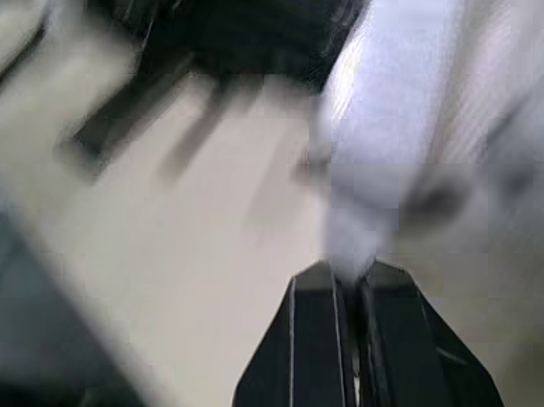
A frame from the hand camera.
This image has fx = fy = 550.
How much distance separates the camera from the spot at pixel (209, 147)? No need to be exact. 20 cm
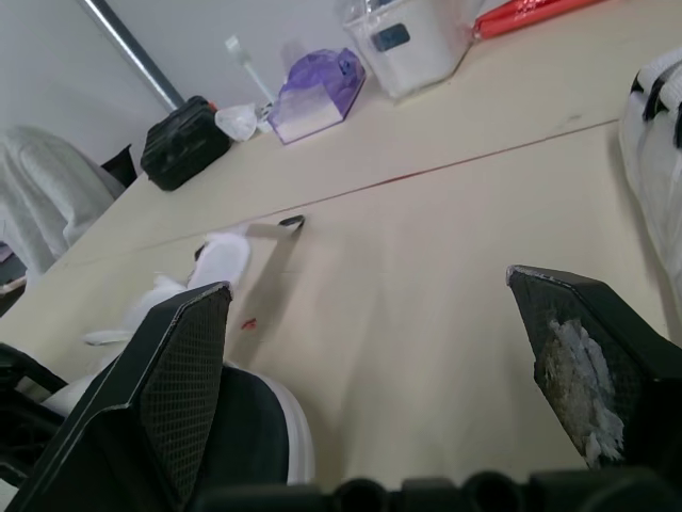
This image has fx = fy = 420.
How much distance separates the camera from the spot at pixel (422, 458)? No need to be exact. 16 cm
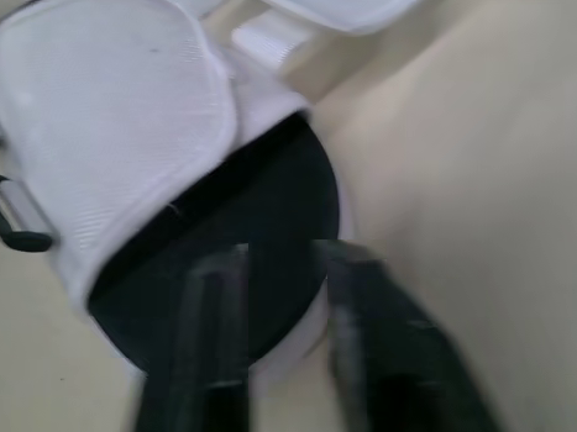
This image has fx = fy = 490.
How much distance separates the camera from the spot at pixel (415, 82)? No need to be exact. 20 cm
